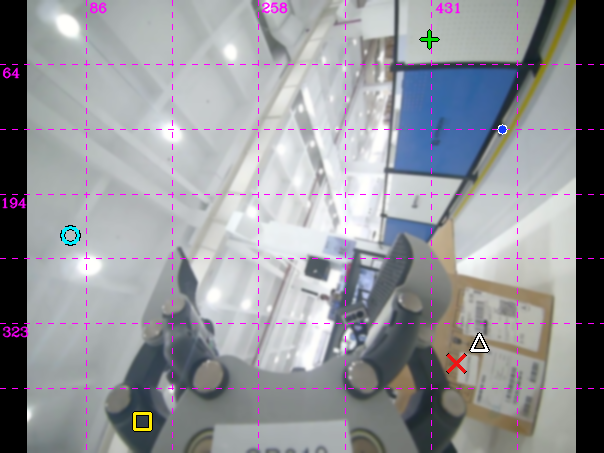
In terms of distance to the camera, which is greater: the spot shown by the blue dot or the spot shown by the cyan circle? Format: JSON {"value": "spot shown by the cyan circle"}
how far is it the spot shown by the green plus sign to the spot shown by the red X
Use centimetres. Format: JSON {"value_cm": 237.2}
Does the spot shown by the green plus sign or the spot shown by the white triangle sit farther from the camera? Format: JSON {"value": "spot shown by the green plus sign"}
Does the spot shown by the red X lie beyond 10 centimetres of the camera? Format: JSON {"value": true}
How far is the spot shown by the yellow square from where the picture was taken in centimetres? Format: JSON {"value_cm": 6.1}
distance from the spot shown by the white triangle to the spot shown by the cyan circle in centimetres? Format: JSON {"value_cm": 477.0}
